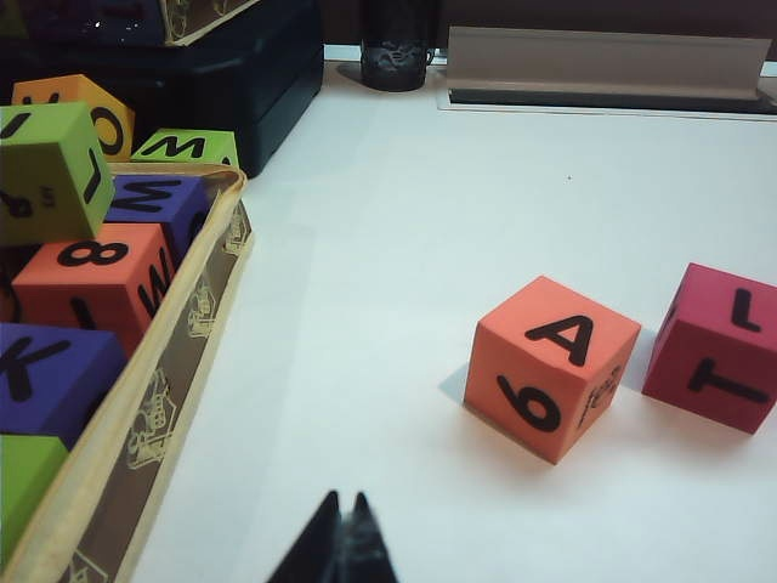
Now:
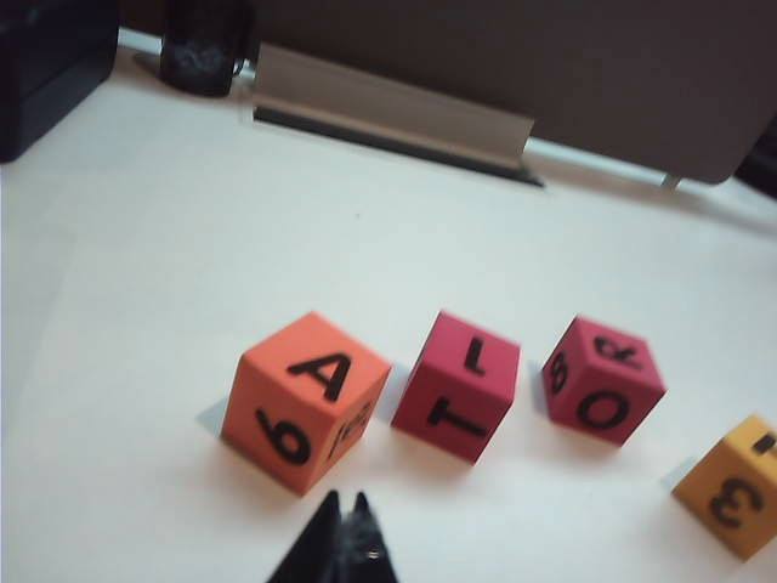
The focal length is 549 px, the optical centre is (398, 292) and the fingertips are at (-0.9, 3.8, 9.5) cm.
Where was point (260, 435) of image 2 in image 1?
[504, 402]
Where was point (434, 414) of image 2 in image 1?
[696, 379]
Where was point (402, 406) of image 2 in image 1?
[654, 371]
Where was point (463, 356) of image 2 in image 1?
[728, 311]
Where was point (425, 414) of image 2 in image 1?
[685, 379]
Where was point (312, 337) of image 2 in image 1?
[547, 300]
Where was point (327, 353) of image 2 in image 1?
[565, 316]
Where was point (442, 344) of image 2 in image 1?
[698, 299]
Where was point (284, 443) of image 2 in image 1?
[531, 410]
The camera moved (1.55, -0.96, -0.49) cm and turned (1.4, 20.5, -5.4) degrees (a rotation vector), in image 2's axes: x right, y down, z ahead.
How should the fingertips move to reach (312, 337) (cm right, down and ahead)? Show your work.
Match in image 1: (547, 300)
Lens distortion: small
Without the rotation = (547, 300) rotated by (-1.4, -20.5, 5.4) degrees = (345, 318)
Parallax in x = 345 − 312 = 33 px
Pixels from centre = 345 − 398 = -53 px
Depth = (focal length × move right − pixels from centre × move ahead) / parallax = (549 × 1.55 − (-53) × (-0.49)) / 33 = (850.95 − 25.97) / 33 = 824.98 / 33 = 25.0 cm
Right of the camera = (x − centre x) × depth / focal length = (312 − 398) × 25.0 / 549 = -3.9 cm
Down from the camera = (y − centre y) × depth / focal length = (337 − 292) × 25.0 / 549 = 2.0 cm
Offset = (right, down, depth) − fingertips = (-3.9, 2.0, 25.0) − (-0.9, 3.8, 9.5) = (-3.0, -1.8, 15.5) cm
Between the fingers? no
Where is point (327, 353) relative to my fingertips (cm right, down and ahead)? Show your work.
Match in image 1: (565, 316)
Lens distortion: small
Without the rotation = (565, 316) rotated by (-1.4, -20.5, 5.4) degrees = (361, 334)
Parallax in x = 361 − 327 = 34 px
Pixels from centre = 361 − 398 = -37 px
Depth = (focal length × move right − pixels from centre × move ahead) / parallax = (549 × 1.55 − (-37) × (-0.49)) / 34 = (850.95 − 18.13) / 34 = 832.82 / 34 = 24.5 cm
Right of the camera = (x − centre x) × depth / focal length = (327 − 398) × 24.5 / 549 = -3.2 cm
Down from the camera = (y − centre y) × depth / focal length = (353 − 292) × 24.5 / 549 = 2.7 cm
Offset = (right, down, depth) − fingertips = (-3.2, 2.7, 24.5) − (-0.9, 3.8, 9.5) = (-2.3, -1.1, 15.0) cm
Between the fingers? no
